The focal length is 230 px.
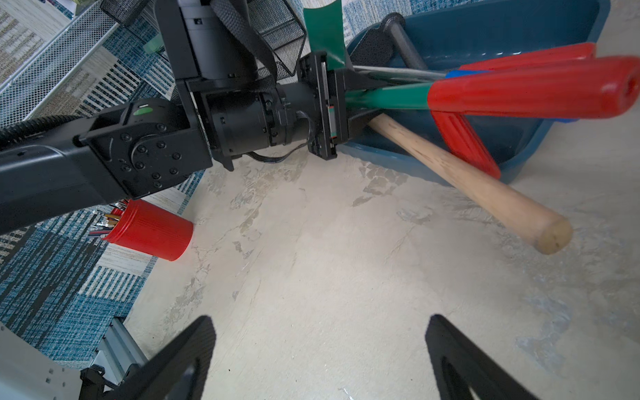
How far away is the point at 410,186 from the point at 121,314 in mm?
825

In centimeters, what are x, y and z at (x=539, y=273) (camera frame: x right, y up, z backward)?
(21.5, -6.7, -22.8)

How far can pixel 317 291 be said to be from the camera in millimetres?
349

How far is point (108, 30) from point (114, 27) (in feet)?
0.05

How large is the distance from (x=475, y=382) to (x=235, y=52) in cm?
23.9

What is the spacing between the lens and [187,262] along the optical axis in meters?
0.57

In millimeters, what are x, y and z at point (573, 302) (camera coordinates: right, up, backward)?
(227, -85, -207)

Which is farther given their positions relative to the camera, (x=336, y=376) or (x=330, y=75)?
(x=336, y=376)

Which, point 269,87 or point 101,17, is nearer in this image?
point 269,87

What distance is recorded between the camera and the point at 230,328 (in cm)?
40.4

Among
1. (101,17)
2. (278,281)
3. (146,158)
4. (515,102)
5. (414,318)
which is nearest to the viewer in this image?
(515,102)

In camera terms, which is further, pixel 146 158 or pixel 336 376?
pixel 336 376

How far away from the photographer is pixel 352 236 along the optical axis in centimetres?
36.0

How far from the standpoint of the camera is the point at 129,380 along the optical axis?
0.06 m

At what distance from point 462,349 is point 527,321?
210mm

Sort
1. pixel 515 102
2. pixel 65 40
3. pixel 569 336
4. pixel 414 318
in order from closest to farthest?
pixel 515 102
pixel 569 336
pixel 414 318
pixel 65 40

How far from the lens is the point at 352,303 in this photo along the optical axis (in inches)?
12.31

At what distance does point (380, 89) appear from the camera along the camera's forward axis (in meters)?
0.26

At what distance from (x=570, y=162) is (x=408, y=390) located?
0.29 m

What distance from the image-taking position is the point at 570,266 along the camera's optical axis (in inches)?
8.59

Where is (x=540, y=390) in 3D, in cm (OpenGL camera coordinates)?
(18.5, -15.0, -19.5)

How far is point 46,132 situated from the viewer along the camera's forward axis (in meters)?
0.17

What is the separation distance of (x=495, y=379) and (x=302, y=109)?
0.23m
